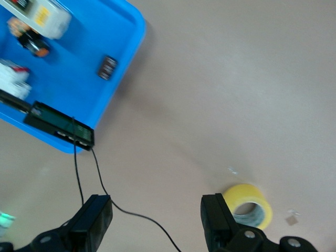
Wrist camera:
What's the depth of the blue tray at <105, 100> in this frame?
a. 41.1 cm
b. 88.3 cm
a
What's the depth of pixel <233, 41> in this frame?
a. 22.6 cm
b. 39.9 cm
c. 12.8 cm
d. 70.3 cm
b
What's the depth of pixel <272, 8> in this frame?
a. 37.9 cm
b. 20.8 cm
a
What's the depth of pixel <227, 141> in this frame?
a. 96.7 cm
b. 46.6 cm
b
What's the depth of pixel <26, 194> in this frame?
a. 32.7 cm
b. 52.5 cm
b
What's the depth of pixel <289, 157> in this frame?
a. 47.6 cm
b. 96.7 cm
a
